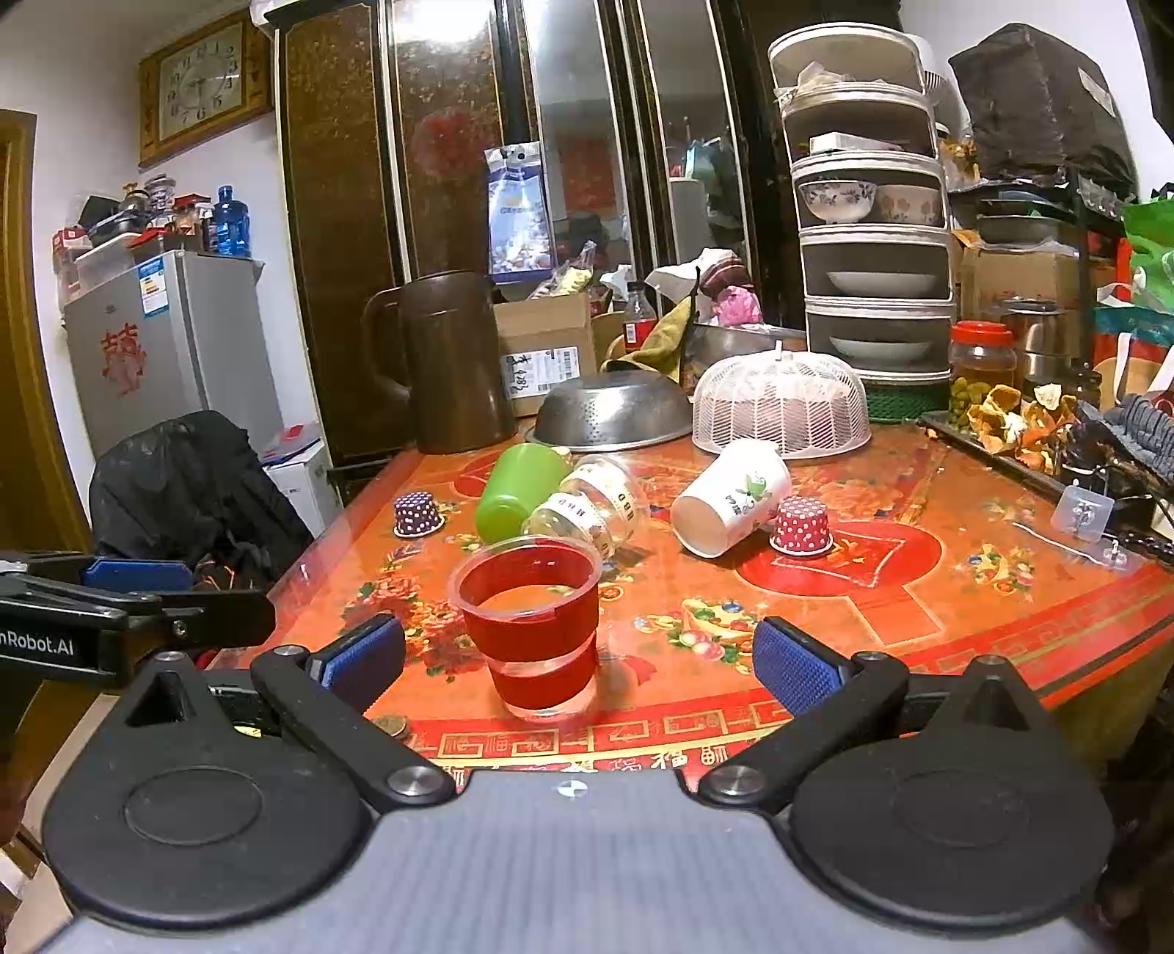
Question: Could you tell me whether the white paper cup at (739, 492) would fit into a gap 0.09 m wide?
Answer: yes

Question: how long is the thing, the white paper cup at (739, 492)
Use meters.
Answer: About 0.099 m.

Question: what is distance of the green cup at (527, 472) to the camera
Use meters.
Answer: I'd say 0.433 m.

